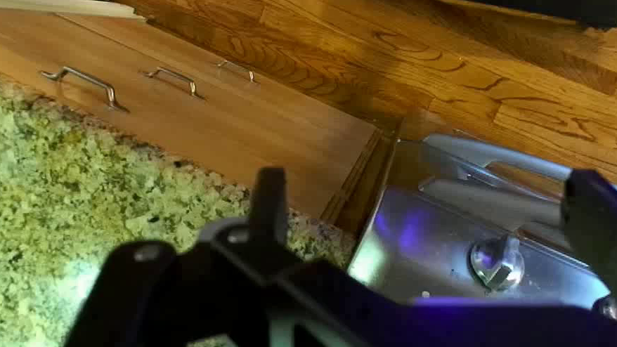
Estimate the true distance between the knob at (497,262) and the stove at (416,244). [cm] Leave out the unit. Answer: 7.5
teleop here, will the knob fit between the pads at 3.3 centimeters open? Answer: no
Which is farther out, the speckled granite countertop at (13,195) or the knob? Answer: speckled granite countertop
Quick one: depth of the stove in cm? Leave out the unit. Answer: 49.7
